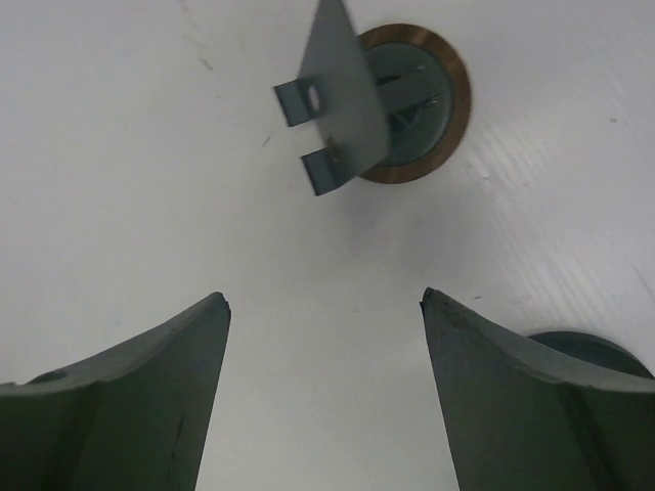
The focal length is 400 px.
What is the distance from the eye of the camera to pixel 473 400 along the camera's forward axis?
9.8cm

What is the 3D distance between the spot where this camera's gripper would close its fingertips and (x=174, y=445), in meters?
0.071

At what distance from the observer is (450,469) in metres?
0.290

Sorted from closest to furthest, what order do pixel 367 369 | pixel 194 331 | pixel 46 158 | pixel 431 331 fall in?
pixel 194 331, pixel 431 331, pixel 367 369, pixel 46 158

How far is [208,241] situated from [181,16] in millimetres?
158

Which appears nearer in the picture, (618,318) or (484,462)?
(484,462)

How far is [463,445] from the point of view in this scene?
10.6cm

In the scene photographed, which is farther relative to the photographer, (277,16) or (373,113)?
(277,16)

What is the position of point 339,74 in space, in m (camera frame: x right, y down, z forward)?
(0.004, -0.074, 0.166)

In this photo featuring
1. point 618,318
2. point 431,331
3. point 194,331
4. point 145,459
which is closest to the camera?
point 145,459

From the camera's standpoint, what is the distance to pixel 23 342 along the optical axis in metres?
0.380

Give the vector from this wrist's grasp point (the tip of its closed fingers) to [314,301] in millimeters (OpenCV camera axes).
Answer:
(-9, 19, 141)

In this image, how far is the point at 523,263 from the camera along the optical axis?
0.812 ft

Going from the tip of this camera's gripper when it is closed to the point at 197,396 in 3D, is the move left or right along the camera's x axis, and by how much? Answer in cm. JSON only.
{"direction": "left", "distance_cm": 3.6}

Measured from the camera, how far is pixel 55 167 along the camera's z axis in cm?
32.7

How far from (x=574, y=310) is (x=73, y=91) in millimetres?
391

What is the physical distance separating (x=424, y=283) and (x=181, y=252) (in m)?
0.185

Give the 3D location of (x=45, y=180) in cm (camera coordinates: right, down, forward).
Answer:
(-23.8, -5.9, 33.2)

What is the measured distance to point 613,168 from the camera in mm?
224

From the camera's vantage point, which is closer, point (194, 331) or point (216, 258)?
point (194, 331)

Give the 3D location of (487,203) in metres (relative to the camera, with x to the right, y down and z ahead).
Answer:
(0.098, -0.030, 0.246)

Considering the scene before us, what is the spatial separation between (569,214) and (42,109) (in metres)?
0.393

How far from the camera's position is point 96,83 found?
0.985 ft

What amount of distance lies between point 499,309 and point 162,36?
0.297 meters

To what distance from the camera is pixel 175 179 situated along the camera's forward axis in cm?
30.0

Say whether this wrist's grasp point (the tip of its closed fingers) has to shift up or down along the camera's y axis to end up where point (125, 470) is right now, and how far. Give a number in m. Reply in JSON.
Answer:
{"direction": "down", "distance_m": 0.024}

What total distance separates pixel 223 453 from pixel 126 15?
0.353 meters
